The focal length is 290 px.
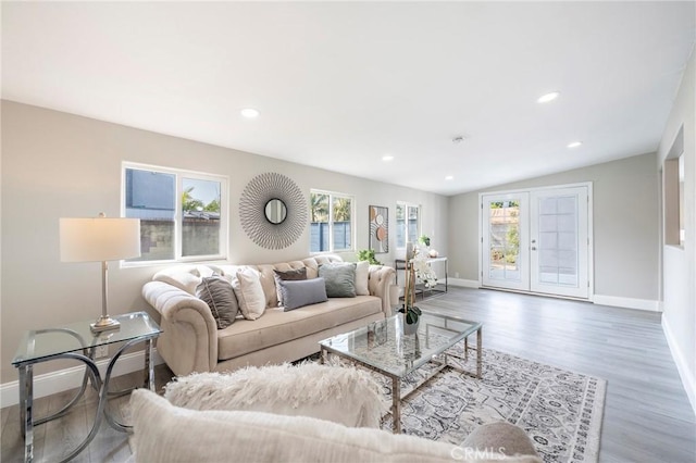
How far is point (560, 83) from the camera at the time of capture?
2305 mm

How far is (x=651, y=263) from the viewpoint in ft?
15.1

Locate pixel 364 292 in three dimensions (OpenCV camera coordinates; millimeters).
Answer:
(201, 733, 3492)

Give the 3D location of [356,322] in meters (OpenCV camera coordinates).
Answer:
(0.09, 0.97, 3.13)

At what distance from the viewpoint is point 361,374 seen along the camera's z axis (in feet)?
2.86

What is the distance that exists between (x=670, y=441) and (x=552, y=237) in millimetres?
4485

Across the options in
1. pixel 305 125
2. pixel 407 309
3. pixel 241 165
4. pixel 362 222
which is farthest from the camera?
pixel 362 222

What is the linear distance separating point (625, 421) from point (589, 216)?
14.4 ft

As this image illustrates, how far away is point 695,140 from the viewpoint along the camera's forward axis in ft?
6.64

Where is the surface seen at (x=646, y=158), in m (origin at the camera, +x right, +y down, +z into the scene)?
(4.76, -1.17, 4.67)

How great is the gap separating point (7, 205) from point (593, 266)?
7368mm

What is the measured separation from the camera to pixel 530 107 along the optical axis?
8.79 ft

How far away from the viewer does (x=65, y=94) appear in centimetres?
199

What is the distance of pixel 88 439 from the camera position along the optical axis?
1.60 m

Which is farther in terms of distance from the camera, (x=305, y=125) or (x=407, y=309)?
(x=305, y=125)

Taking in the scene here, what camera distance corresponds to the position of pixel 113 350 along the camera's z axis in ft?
8.00

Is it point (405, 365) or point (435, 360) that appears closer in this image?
point (405, 365)

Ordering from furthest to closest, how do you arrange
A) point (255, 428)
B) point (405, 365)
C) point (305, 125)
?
point (305, 125) → point (405, 365) → point (255, 428)

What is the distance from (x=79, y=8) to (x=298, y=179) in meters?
2.61

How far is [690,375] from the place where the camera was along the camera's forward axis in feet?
7.25

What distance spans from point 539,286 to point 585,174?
2198 mm

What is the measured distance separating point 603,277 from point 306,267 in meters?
5.13

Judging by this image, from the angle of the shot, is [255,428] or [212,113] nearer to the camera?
[255,428]
